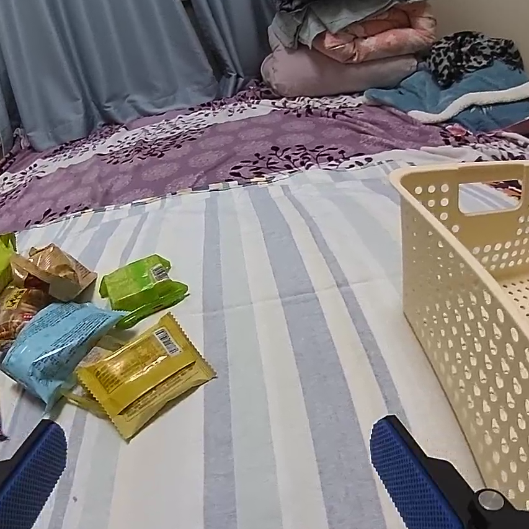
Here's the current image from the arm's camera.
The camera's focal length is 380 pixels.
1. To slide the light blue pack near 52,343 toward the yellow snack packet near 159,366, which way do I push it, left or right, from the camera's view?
right
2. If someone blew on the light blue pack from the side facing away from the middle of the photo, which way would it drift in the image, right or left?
right
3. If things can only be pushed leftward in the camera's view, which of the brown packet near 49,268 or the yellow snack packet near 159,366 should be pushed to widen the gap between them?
the brown packet
